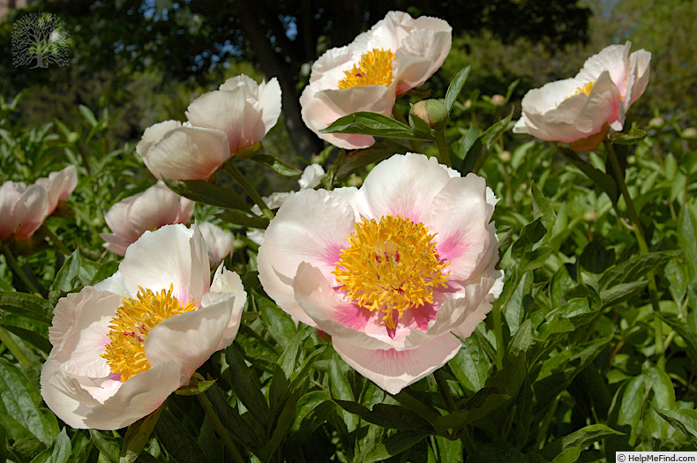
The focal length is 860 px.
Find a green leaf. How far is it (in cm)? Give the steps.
Position in the image: (374, 126)
Endpoints: (319, 130), (431, 137)
Size in the image = √((431 − 319)² + (137 − 130)²) = 112 px
Actual size ≈ 6.1 cm
Distance from the camera = focal length × actual size / size in the image = 860 × 6.1 / 112 = 46.8 cm
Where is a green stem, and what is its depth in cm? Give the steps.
Position in the image: (641, 250)
Endpoints: (606, 138), (664, 364)
Size in the image = √((664 − 606)² + (364 − 138)²) = 233 px
Actual size ≈ 15.5 cm
Distance from the camera = focal length × actual size / size in the image = 860 × 15.5 / 233 = 57.2 cm
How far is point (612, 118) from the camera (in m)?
0.544
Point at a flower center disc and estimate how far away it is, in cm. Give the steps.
Position in the image: (390, 266)
Endpoints: (336, 263), (447, 273)
Size in the image = √((447 − 336)² + (273 − 263)²) = 111 px
Actual size ≈ 5.5 cm
Distance from the camera = focal length × actual size / size in the image = 860 × 5.5 / 111 = 42.6 cm
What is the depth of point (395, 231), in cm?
43.1
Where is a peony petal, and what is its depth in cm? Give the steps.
Position in the image: (303, 242)
Endpoints: (272, 297), (332, 193)
Size in the image = √((332 − 272)² + (297 − 193)²) = 120 px
Actual size ≈ 6.1 cm
Distance from the camera = focal length × actual size / size in the image = 860 × 6.1 / 120 = 43.7 cm
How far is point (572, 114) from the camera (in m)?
0.538
